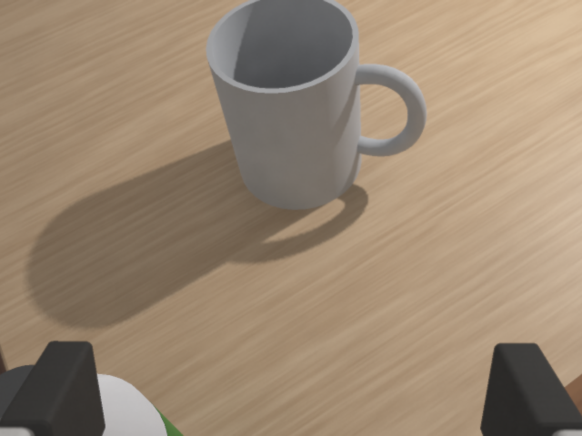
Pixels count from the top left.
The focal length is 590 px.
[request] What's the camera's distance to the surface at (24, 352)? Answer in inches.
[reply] 12.6 inches
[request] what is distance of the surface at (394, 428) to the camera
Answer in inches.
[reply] 10.9 inches
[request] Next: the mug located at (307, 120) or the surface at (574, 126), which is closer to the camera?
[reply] the mug located at (307, 120)
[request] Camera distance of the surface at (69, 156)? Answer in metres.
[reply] 0.399 metres
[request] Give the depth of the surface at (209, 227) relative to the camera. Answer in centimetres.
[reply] 35.3 centimetres
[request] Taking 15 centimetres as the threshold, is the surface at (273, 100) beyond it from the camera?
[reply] yes
